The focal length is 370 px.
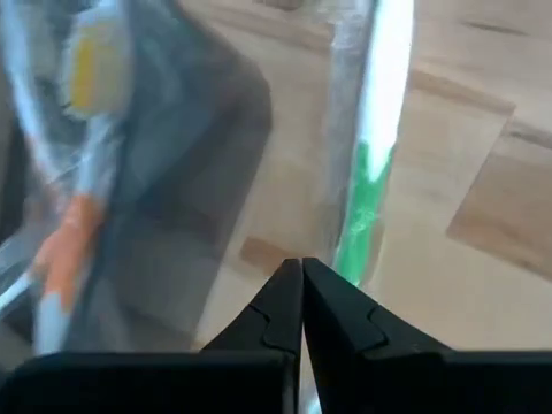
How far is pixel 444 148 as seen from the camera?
0.390 feet

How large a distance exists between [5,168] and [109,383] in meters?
0.197

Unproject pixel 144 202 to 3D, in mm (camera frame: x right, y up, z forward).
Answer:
(-58, 2, 162)

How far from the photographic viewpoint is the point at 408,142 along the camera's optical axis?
122 mm

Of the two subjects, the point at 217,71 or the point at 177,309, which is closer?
the point at 217,71

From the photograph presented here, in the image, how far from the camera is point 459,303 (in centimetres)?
12.6

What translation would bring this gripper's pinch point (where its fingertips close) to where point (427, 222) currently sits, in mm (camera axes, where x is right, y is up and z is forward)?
(42, 13, 15)

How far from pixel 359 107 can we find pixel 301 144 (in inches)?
0.93

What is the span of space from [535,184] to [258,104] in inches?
3.69

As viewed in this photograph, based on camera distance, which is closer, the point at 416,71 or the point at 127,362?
the point at 127,362

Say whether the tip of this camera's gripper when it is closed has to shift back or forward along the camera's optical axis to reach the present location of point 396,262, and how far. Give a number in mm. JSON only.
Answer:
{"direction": "forward", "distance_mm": 21}

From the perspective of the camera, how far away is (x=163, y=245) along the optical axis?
163mm

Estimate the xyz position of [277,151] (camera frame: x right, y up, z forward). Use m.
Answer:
(0.001, 0.021, 0.138)

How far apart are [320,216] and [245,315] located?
73mm

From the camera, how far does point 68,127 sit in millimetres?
143

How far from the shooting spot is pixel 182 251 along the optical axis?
0.527 feet

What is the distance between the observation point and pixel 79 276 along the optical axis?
0.149m

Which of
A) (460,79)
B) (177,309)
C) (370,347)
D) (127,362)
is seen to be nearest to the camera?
(127,362)

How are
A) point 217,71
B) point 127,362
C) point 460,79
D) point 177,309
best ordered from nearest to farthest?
point 127,362 → point 460,79 → point 217,71 → point 177,309

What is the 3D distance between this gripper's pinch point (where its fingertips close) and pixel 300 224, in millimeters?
33

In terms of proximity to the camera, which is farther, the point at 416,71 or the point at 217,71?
the point at 217,71

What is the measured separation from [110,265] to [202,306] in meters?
0.050

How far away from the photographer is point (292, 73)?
5.15 inches

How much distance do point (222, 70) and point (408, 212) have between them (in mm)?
85

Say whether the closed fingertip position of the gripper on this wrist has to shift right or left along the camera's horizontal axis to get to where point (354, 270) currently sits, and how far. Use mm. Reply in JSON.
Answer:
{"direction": "right", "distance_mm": 19}

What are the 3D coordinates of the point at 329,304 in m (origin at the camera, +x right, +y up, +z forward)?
(0.011, -0.019, 0.075)

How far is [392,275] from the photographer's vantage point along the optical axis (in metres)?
0.132
